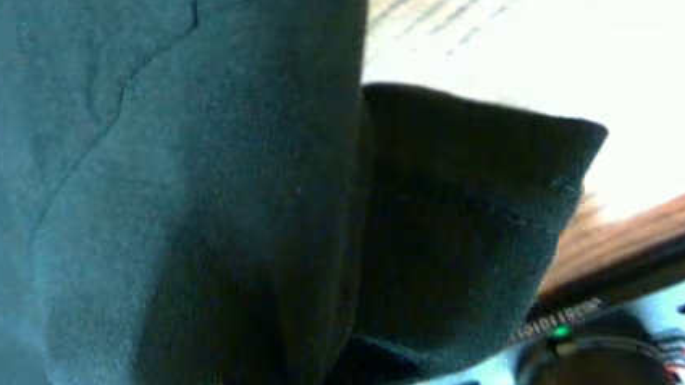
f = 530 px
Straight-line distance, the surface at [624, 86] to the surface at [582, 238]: 74 mm.
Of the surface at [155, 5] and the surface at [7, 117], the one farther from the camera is the surface at [7, 117].
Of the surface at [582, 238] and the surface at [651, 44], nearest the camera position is the surface at [651, 44].
